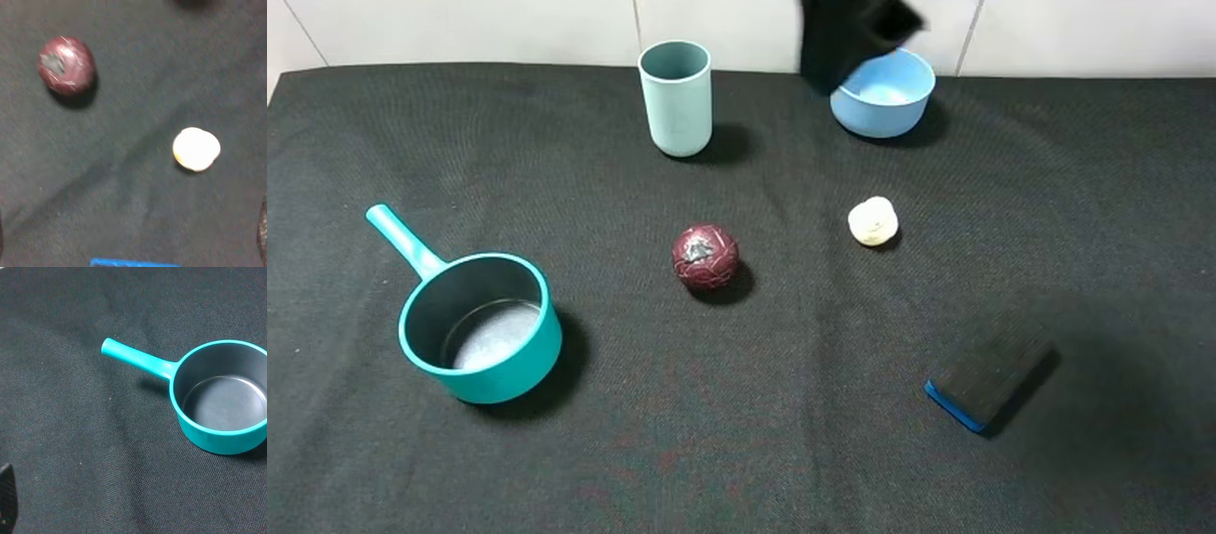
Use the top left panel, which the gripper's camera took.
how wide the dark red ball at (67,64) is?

0.058 m

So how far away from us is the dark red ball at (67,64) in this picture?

0.337 m

